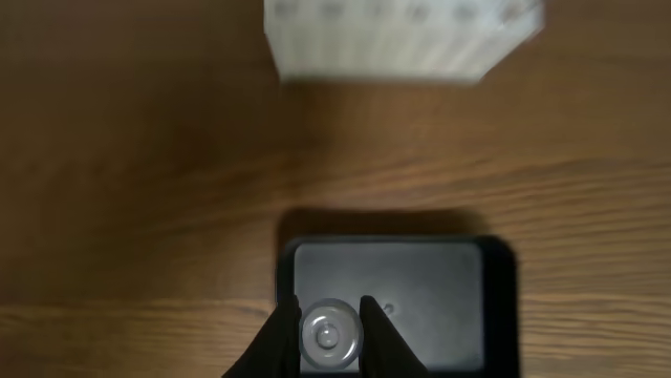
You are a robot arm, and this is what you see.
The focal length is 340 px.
I want to know how far the test tube at <329, 336> is from point <303, 347>. -> My estimate is 0.7 centimeters.
nearer the camera? point <435, 148> or the test tube at <329, 336> -> The test tube at <329, 336>, it seems.
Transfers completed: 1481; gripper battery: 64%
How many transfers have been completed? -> 1481 transfers have been completed.
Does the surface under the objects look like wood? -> Yes, it is brown with a visible wood grain.
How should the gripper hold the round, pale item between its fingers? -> Gently but firmly, without squeezing hard.
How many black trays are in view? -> One black tray.
